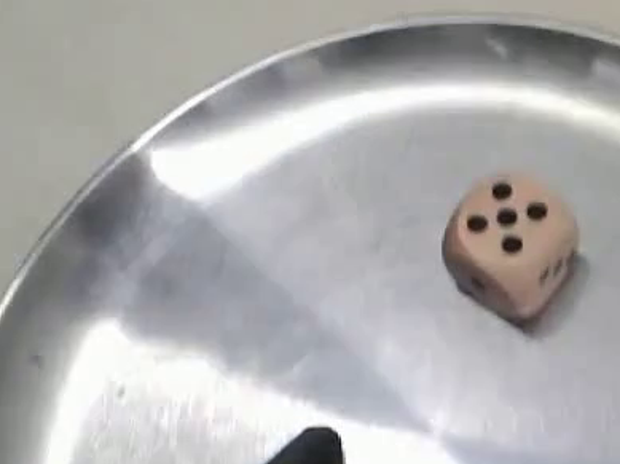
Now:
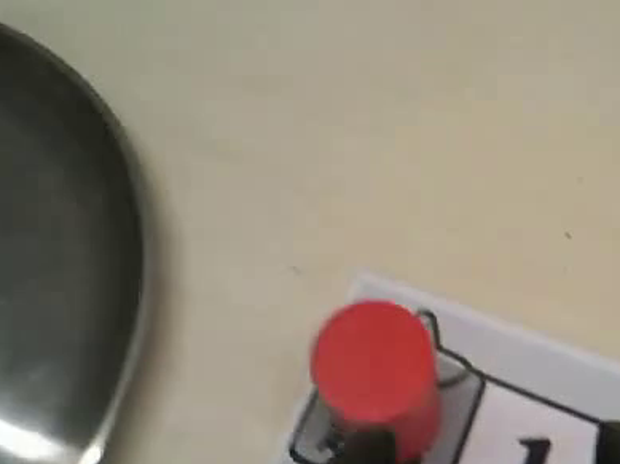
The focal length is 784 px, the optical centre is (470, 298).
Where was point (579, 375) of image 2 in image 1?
out of view
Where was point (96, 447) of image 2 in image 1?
out of view
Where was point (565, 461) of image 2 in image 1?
out of view
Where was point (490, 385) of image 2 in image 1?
out of view
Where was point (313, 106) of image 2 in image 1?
out of view
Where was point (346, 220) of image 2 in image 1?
out of view
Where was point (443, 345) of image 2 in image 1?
out of view
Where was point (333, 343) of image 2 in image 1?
out of view
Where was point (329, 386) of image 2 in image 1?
out of view
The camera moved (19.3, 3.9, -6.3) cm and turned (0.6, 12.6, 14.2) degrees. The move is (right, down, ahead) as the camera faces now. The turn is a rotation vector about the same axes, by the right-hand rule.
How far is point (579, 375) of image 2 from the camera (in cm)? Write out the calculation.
In image 1: out of view, so can't triangulate
Depth by eye ≈ 26.9 cm
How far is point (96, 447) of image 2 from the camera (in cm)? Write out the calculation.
In image 1: out of view, so can't triangulate
Depth by eye ≈ 24.4 cm
